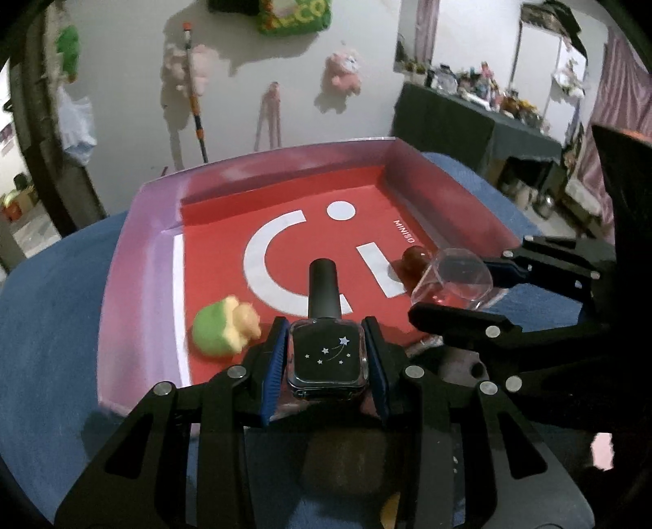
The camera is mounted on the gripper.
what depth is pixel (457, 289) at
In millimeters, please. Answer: ~113 mm.
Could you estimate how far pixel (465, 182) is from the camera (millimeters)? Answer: ~380 mm.
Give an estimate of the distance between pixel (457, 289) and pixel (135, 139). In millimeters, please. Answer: ~1386 mm.
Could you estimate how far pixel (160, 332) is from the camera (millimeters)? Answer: ~172 mm.
